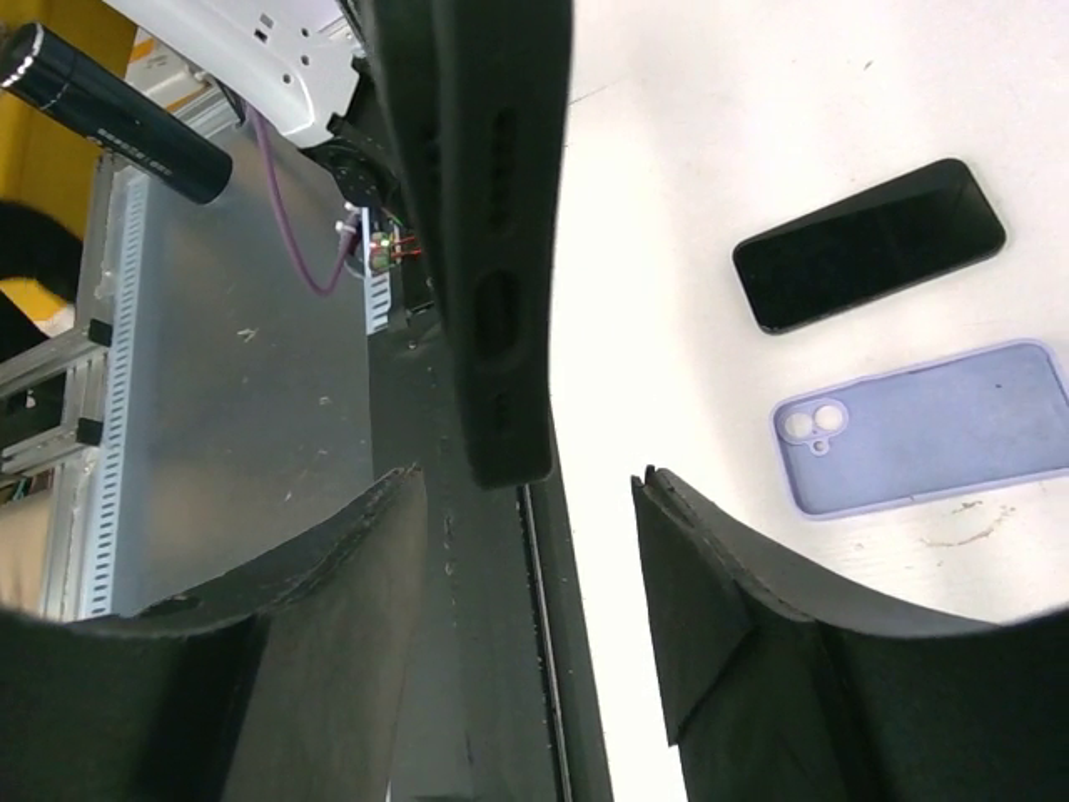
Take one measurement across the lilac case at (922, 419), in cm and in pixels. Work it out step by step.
True span ≈ 7.5 cm
Edge pixels: (912, 367), (938, 496)
Span in the image = √((938 − 912)² + (496 − 367)²) = 132 px
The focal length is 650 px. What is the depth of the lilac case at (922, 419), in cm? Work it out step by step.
Distance from the camera = focal length × true span ÷ span in the image = 650 × 7.5 ÷ 132 = 36.9 cm
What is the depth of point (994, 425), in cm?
35.1
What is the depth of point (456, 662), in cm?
45.1
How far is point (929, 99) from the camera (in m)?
0.413
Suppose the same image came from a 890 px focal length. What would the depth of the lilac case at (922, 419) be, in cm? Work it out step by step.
Distance from the camera = focal length × true span ÷ span in the image = 890 × 7.5 ÷ 132 = 50.6 cm
